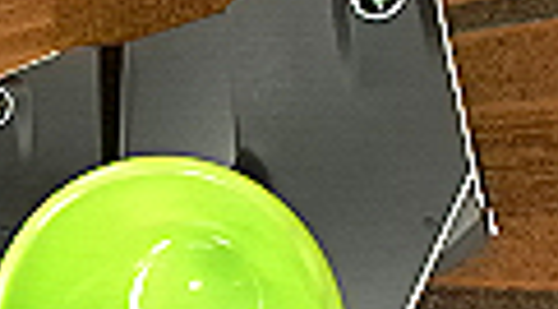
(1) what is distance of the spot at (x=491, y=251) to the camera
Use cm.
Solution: ~62.3 cm.
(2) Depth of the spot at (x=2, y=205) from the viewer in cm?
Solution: ~59.1 cm.
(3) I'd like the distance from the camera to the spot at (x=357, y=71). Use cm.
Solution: ~42.0 cm.
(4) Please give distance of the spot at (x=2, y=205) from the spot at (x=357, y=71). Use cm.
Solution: ~53.0 cm.
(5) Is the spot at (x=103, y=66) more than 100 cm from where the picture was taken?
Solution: No.
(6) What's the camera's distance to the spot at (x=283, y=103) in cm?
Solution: ~44.3 cm.
